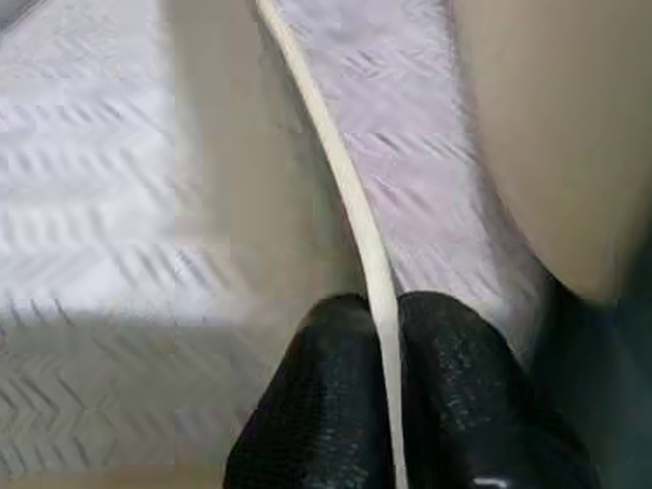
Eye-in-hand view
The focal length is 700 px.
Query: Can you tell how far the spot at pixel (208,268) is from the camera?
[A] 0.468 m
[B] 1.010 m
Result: A
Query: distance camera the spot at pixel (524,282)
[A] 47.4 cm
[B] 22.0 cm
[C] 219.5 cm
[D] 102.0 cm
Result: A
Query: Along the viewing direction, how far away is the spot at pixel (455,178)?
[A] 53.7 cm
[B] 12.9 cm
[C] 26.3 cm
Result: A
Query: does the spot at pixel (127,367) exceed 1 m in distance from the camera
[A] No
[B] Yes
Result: A
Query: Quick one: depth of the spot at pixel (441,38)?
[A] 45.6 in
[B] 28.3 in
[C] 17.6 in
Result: B
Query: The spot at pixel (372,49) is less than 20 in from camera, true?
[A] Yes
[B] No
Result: B
